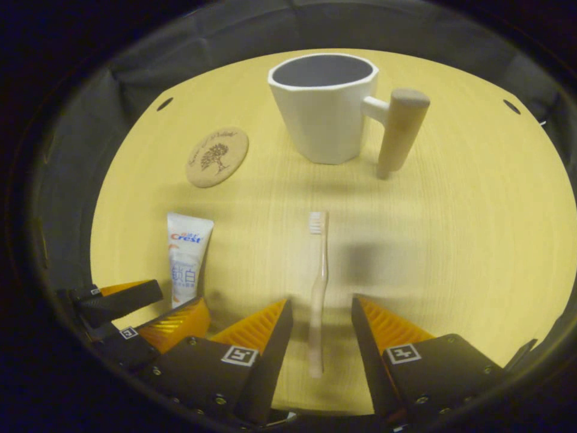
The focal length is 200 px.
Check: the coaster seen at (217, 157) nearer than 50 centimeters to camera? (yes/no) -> Yes.
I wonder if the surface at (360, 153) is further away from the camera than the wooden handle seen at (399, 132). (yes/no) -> Yes.
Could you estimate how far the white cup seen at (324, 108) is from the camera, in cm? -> 10.6 centimeters.
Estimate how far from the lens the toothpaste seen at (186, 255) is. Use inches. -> 6.8 inches.
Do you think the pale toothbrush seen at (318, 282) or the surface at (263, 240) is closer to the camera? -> The pale toothbrush seen at (318, 282).
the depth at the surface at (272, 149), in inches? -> 8.3 inches.
